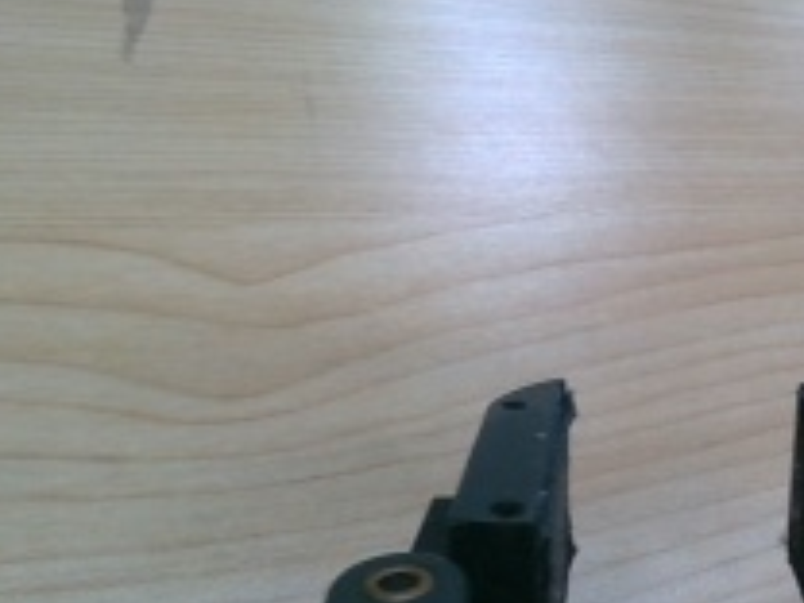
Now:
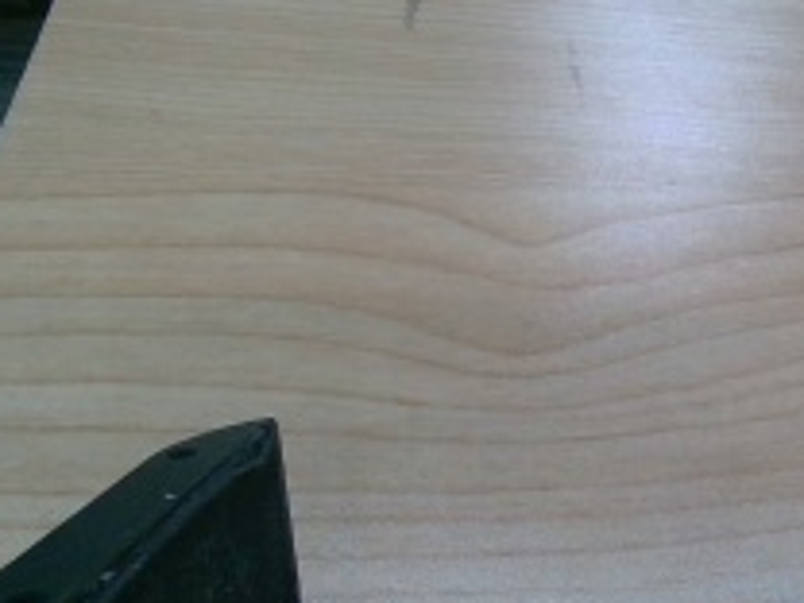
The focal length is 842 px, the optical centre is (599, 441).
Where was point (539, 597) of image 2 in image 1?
out of view
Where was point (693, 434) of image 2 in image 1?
[419, 466]
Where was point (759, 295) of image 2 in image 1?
[493, 319]
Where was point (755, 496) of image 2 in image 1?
hidden
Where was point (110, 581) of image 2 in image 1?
on the gripper
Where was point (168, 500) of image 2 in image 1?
on the gripper
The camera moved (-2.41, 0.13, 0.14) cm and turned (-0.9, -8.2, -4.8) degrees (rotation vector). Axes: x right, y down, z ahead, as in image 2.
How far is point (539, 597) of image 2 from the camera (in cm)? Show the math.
Match in image 1: out of view, so can't triangulate
Depth ≈ 11.4 cm
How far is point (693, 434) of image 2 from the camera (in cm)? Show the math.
Match in image 1: (419, 466)
Lens distortion: small
Corrected for the turn = (419, 466) rotated by (0.9, 8.2, 4.8) degrees = (541, 443)
Parallax in x = 541 - 693 = -152 px
Pixels from centre = 541 - 599 = -58 px
Depth = (focal length × move right - pixels from centre × move ahead) / parallax = (842 × (-2.41) - (-58) × 0.14) / (-152) = (-2029.22 - (-8.12)) / (-152) = -2021.1 / (-152) = 13.3 cm
